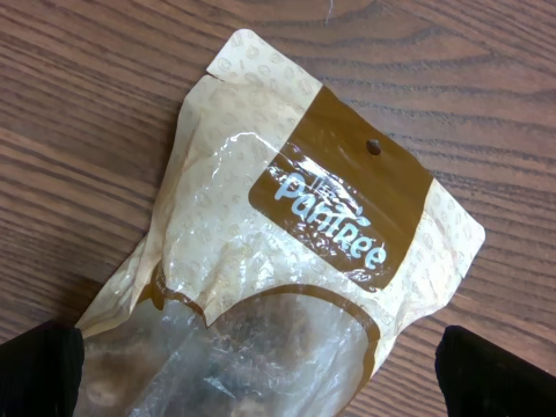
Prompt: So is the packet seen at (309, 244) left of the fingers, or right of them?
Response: Right.

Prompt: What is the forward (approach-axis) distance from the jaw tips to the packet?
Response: 2.4 inches.

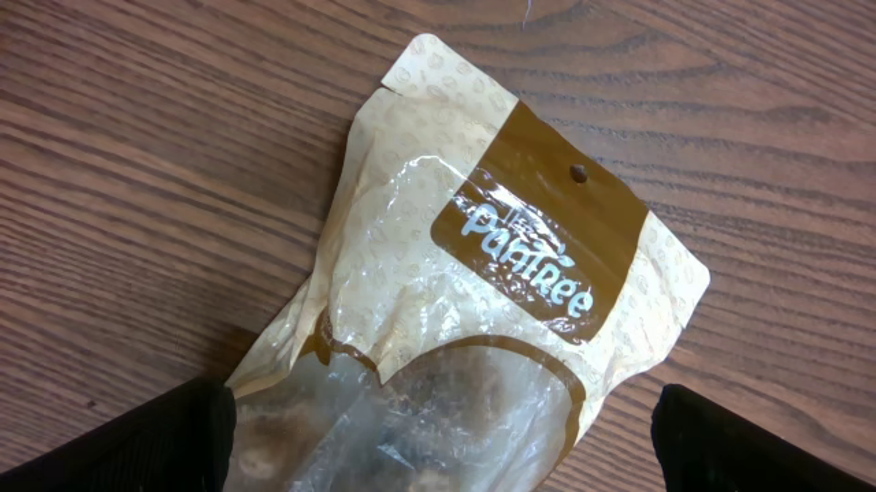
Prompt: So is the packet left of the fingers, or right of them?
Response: Right.

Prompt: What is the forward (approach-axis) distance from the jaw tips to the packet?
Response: 2.4 inches.

